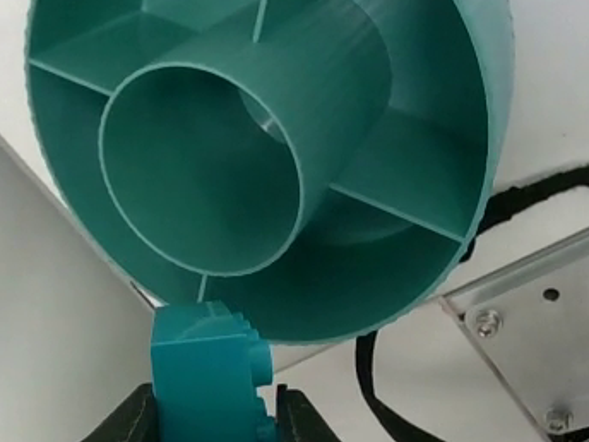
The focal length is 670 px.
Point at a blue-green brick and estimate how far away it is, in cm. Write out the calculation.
Position in the image: (209, 394)
Edges: (157, 403), (258, 395)
Size in the image = √((258 − 157)² + (403 − 395)²) = 101 px
Physical size ≈ 2.0 cm
Depth = focal length × physical size ÷ size in the image = 670 × 2.0 ÷ 101 = 13.3 cm
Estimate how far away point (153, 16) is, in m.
0.250
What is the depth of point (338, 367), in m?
0.350
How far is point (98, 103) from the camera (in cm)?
24.1
